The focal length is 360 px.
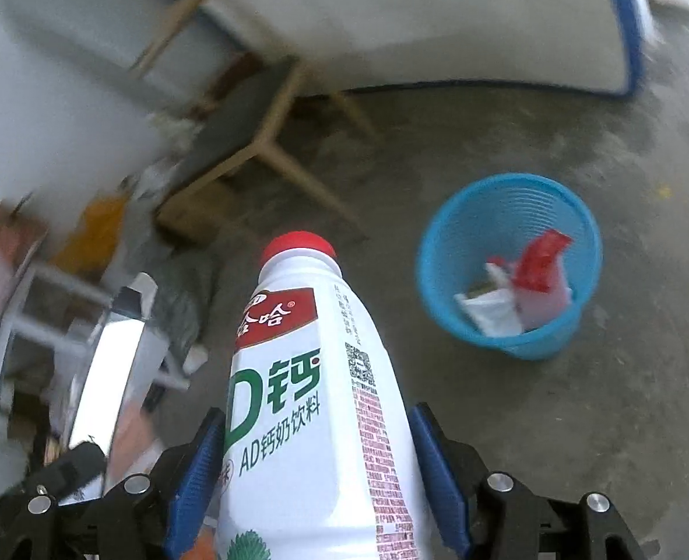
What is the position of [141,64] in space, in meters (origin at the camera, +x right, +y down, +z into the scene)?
(-0.556, -0.646, 0.773)

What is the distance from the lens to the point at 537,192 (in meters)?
0.442

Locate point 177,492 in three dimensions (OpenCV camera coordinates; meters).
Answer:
(-0.039, 0.049, 0.066)

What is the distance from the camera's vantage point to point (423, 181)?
0.871 m

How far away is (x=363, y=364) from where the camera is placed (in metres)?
0.103

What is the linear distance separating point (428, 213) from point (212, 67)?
51.41 inches

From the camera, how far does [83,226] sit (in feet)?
4.947

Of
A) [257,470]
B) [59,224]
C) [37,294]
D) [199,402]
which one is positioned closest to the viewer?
[257,470]

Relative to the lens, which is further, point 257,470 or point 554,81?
point 554,81

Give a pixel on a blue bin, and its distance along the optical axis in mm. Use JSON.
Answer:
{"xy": [442, 296], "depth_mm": 495}

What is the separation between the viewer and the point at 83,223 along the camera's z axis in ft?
4.953

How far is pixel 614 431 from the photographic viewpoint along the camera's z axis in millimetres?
392

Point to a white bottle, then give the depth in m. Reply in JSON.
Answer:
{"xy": [313, 465], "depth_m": 0.076}

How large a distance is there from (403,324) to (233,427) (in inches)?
25.85

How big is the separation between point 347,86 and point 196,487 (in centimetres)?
147.3

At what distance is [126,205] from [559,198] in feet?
4.964

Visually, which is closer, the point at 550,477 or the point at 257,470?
the point at 257,470

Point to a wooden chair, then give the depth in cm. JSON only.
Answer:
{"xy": [255, 132], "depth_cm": 63.9}

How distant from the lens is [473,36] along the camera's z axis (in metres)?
0.735

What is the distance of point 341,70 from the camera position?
119.6 centimetres
